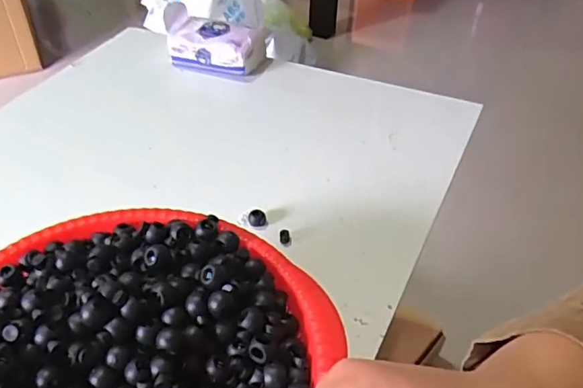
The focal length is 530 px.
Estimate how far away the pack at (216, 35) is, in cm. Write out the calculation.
Opposite edges: (165, 26), (266, 57)
Actual size ≈ 13.6 cm
Apparent size = sqrt((266 - 165)^2 + (57 - 26)^2) = 106 px
Depth = focal length * actual size / apparent size = 530 * 13.6 / 106 = 68.0 cm
